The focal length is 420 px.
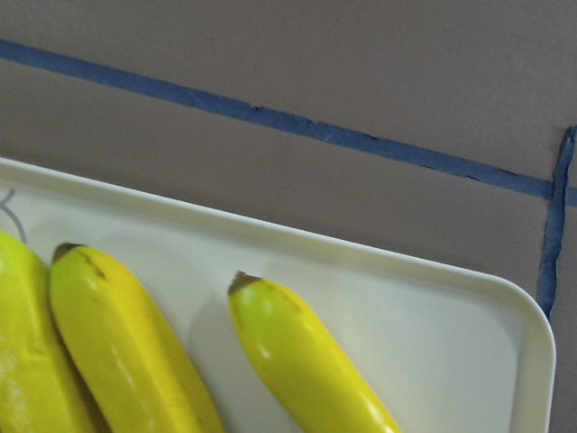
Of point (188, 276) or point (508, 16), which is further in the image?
point (508, 16)

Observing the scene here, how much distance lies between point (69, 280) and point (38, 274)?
0.065 ft

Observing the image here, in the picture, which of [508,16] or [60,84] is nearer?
[60,84]

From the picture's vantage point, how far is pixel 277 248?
203mm

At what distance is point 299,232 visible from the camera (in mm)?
199

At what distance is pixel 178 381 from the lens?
0.17 m

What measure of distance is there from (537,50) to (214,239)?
0.672 ft

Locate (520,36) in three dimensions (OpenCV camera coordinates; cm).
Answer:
(12.9, -10.1, 23.2)

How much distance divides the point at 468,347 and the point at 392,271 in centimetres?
5.1

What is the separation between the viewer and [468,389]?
0.649 feet

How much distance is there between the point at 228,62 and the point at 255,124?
3.6 centimetres

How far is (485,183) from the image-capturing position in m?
0.22

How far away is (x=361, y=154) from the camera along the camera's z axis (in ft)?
0.71

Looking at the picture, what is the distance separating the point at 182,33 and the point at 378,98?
108 millimetres

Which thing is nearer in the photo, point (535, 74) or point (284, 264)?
point (284, 264)

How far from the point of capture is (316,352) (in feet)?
0.54

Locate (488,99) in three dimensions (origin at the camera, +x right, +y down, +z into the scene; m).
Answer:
(0.107, -0.064, 0.225)

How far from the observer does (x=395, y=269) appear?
0.665ft

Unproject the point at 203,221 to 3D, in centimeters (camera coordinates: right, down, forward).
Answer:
(-4.1, 0.1, 20.0)

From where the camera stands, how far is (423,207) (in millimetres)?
213

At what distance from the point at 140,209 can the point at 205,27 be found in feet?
0.34
